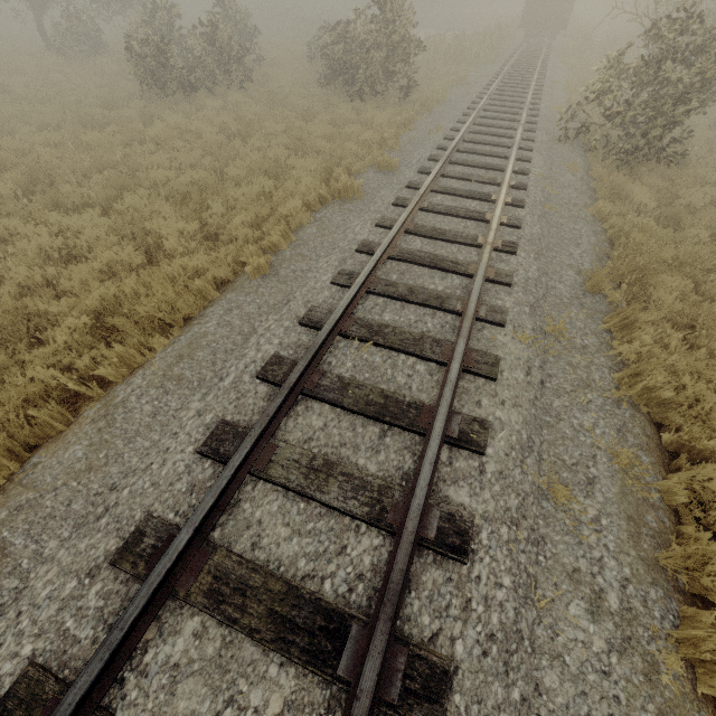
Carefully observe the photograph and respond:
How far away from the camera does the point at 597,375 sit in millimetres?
4383

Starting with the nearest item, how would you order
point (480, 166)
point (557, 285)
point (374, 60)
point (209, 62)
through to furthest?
point (557, 285)
point (480, 166)
point (374, 60)
point (209, 62)

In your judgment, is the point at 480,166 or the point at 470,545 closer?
the point at 470,545

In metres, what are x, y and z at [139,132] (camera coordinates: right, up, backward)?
(-7.12, 7.34, -11.66)

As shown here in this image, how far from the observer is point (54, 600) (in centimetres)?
254

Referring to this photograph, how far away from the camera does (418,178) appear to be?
8.27 metres

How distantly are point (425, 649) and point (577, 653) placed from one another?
1124mm

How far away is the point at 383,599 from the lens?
2395 millimetres

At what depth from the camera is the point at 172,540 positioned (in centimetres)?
261

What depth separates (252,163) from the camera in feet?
29.3

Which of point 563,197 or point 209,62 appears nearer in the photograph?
point 563,197

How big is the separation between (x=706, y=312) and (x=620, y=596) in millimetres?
4922

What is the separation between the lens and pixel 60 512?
3088 mm

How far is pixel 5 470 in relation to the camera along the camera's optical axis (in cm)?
365

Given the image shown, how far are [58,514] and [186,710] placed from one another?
196 centimetres

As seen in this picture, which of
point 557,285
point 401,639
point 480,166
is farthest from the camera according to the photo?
point 480,166

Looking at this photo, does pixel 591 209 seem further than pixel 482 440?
Yes

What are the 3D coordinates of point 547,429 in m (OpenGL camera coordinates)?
(2.02, -0.76, -3.81)

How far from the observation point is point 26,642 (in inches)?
93.3

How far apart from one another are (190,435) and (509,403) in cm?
329

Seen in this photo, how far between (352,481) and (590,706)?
2.11 meters

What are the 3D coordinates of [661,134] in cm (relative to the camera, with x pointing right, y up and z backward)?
(734, 540, -866)

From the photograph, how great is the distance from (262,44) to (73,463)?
34523mm
